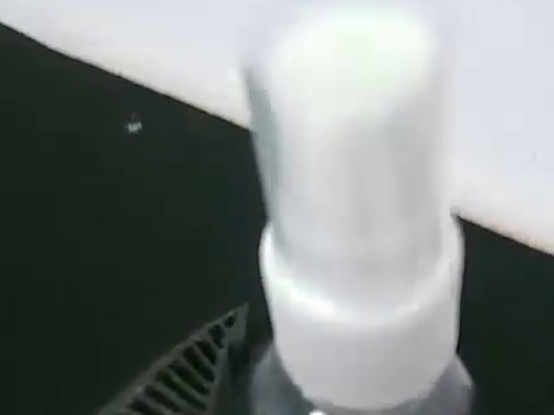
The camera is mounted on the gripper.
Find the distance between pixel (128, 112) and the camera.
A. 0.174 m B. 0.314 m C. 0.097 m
B.

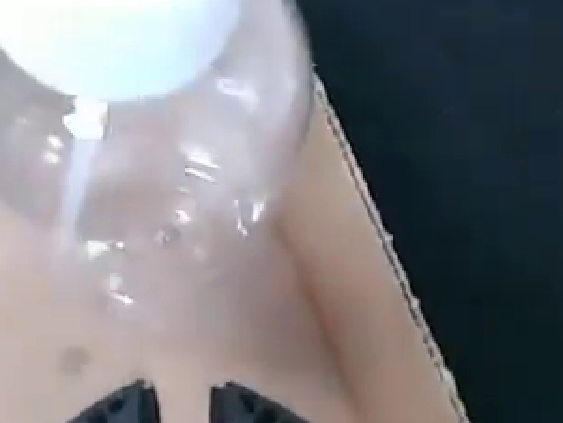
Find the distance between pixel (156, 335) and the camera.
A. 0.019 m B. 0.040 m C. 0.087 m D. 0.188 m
D.

